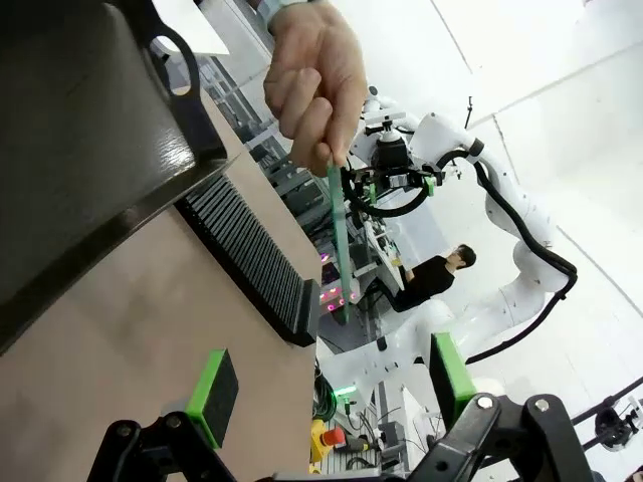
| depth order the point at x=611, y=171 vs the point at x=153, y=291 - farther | the point at x=611, y=171 |
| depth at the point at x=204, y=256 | 0.53 m |
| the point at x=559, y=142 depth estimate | 3.99 m |
